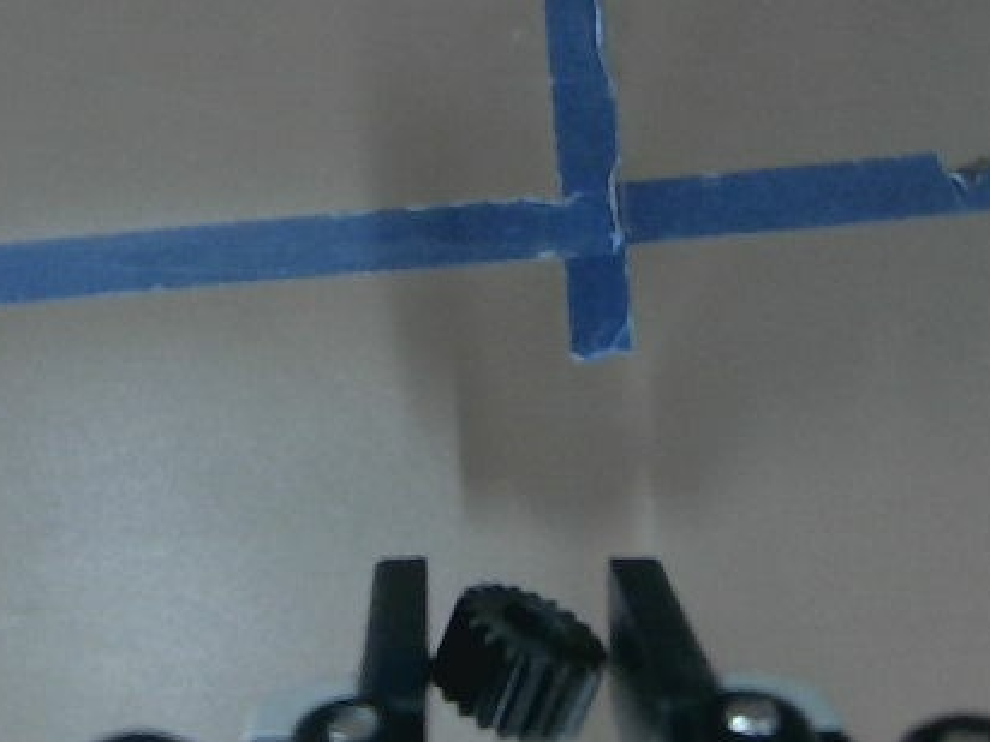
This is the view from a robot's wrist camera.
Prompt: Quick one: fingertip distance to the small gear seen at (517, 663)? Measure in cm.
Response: 2 cm

